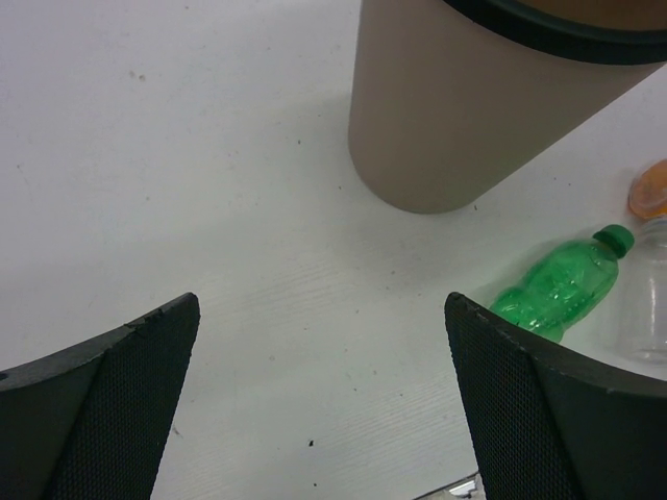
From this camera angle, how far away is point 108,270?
361mm

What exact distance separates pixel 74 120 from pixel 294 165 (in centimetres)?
22.0

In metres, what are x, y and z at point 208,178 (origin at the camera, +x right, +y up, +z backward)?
(-0.127, 0.072, -0.391)

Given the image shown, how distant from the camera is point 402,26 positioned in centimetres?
20.2

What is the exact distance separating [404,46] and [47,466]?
22.1cm

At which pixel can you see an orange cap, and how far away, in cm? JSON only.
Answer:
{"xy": [650, 188], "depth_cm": 40.7}

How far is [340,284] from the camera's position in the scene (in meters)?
0.377

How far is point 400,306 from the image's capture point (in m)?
0.377

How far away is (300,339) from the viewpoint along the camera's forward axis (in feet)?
1.186

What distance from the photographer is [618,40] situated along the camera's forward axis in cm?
15.8

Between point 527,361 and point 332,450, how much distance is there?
29.9 centimetres

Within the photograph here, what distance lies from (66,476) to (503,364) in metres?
0.096

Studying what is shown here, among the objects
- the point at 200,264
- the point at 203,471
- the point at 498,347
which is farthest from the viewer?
the point at 200,264

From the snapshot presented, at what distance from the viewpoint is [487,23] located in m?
0.162

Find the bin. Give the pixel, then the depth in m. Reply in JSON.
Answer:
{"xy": [480, 115], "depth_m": 0.220}

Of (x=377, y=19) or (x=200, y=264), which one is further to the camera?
(x=200, y=264)

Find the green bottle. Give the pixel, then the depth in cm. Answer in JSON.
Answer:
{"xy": [557, 293], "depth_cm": 34.6}

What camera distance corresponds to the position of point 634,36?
15.9cm

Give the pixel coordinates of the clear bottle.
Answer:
(648, 302)

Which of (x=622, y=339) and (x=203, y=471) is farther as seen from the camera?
(x=622, y=339)

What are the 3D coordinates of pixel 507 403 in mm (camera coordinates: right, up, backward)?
(37, -33, -89)
